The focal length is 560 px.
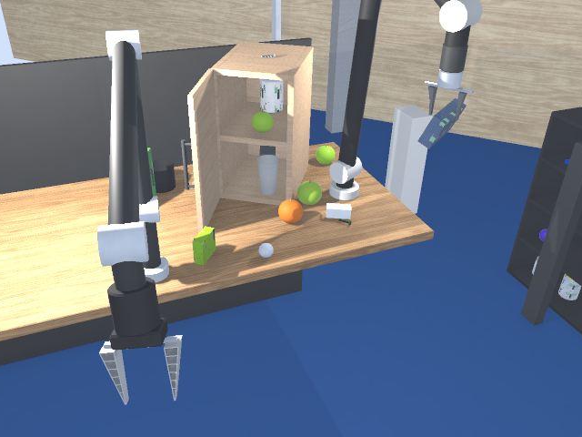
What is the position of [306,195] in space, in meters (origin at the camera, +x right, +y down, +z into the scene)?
(0.049, -0.071, 1.703)

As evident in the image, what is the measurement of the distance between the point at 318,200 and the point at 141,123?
0.654 meters

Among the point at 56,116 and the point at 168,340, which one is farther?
the point at 56,116

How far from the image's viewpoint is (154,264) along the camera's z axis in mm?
1392

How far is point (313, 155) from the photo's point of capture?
2049mm

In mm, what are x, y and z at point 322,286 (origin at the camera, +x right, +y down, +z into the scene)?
(163, 353, 2901)

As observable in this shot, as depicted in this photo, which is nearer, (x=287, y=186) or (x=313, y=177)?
(x=287, y=186)

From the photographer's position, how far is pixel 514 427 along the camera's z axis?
2189 millimetres

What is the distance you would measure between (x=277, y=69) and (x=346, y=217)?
1.560ft

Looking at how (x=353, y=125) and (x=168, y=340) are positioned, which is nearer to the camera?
(x=168, y=340)

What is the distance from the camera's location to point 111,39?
3.905 feet

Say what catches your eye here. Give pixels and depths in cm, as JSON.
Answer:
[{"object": "mug", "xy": [165, 177], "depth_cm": 176.7}, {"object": "box", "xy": [204, 246], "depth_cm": 144.7}, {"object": "can", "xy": [271, 96], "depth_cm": 177.2}, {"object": "cup", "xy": [267, 173], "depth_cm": 171.2}]

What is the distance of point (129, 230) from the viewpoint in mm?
842

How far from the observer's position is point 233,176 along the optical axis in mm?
1851

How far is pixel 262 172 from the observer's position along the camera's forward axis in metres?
1.717

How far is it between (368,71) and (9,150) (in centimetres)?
128.9

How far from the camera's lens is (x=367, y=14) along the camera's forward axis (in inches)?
57.62

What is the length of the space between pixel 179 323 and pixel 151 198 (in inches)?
57.05
